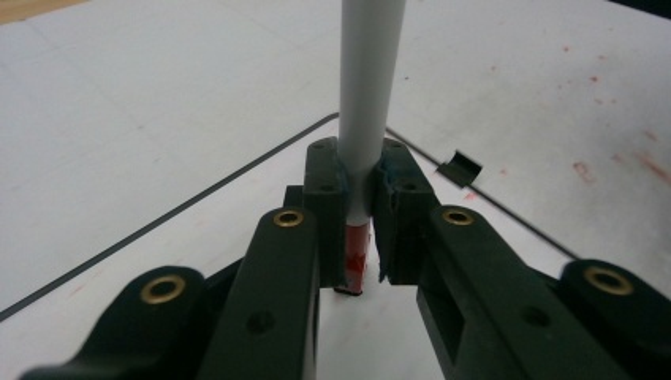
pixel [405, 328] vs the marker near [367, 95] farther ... Pixel [405, 328].
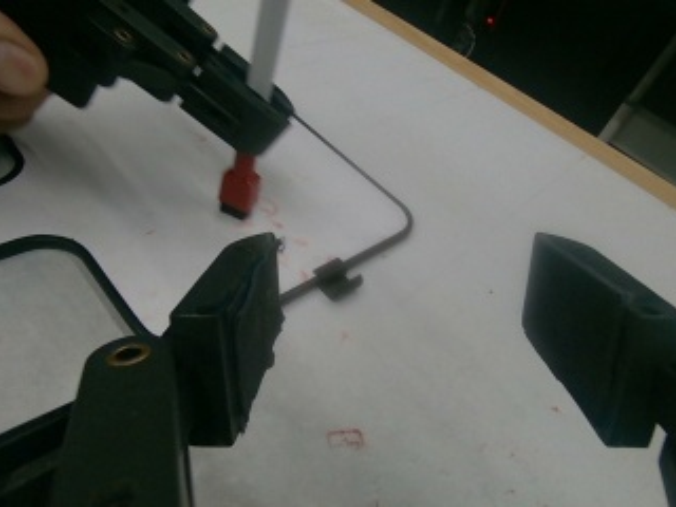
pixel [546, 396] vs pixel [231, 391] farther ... Pixel [546, 396].
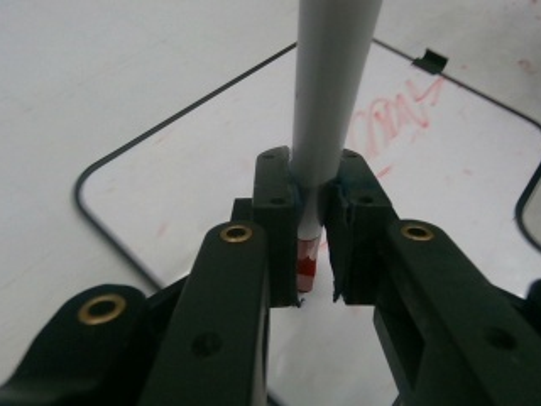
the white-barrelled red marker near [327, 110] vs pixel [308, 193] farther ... Pixel [308, 193].
